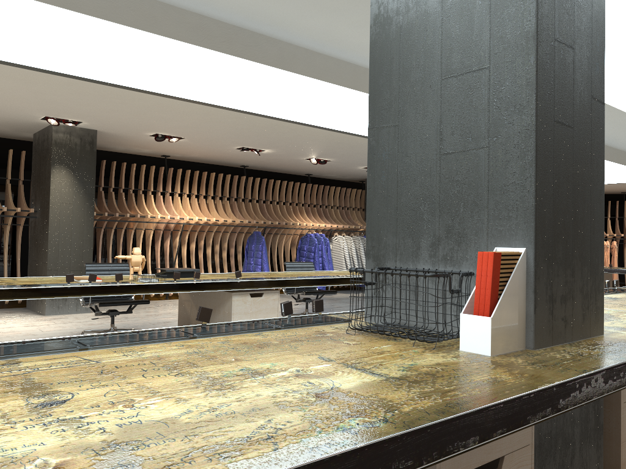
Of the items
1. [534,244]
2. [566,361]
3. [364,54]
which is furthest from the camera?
[364,54]

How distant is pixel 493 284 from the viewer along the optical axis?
6.37 ft

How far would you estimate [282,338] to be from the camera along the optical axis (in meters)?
2.16

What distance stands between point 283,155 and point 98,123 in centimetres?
354

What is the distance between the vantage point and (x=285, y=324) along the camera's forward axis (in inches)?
96.5

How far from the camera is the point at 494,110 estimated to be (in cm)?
220

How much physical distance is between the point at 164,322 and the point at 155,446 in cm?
670

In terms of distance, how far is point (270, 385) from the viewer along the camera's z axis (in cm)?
145

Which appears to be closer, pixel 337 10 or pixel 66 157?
pixel 337 10

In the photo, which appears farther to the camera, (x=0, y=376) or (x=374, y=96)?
(x=374, y=96)

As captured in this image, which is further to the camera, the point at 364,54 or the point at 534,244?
the point at 364,54

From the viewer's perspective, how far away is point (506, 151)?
2.15m

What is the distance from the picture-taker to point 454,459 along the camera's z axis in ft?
5.33

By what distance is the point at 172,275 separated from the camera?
5328 millimetres

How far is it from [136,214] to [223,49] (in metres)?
5.82

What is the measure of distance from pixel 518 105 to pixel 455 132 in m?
0.29

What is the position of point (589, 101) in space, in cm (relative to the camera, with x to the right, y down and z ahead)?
(120, -54, 236)

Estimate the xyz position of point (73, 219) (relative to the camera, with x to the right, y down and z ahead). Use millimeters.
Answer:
(-3548, -84, 8015)

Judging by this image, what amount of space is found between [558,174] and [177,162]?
11.1 metres

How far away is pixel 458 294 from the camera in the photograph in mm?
2122

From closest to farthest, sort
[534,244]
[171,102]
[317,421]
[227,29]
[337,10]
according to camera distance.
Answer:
[317,421]
[534,244]
[337,10]
[227,29]
[171,102]

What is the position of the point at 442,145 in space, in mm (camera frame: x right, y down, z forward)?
(569, -351, 2387)

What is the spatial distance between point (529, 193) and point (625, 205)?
15.3 metres
